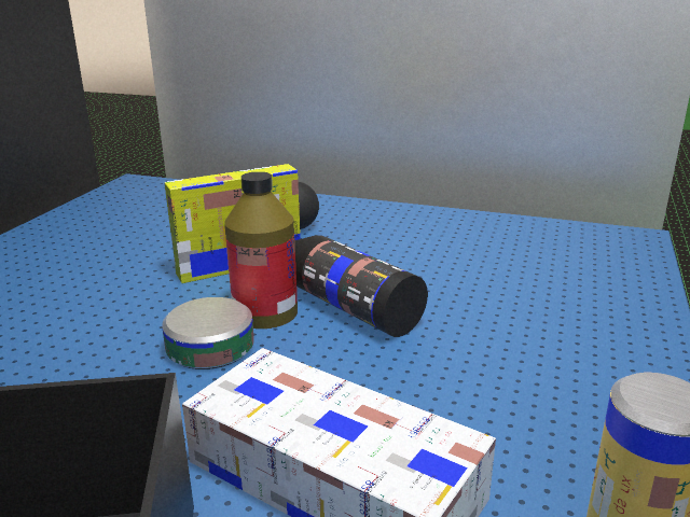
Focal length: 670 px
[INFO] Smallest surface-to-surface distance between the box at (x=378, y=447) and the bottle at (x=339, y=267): 0.130 m
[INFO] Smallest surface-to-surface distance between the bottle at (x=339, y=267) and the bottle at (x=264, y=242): 0.007 m
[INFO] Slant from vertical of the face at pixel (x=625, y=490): 0 deg
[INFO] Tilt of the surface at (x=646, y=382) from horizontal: 0 deg
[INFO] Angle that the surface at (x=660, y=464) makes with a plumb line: 0 deg
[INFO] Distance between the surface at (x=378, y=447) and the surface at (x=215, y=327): 0.238 m
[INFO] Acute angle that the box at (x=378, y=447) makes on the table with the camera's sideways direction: 34 deg
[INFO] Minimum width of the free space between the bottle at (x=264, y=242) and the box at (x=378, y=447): 0.123 m
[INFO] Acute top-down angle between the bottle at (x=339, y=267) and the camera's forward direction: 43 deg
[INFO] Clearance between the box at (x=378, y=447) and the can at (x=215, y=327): 0.067 m
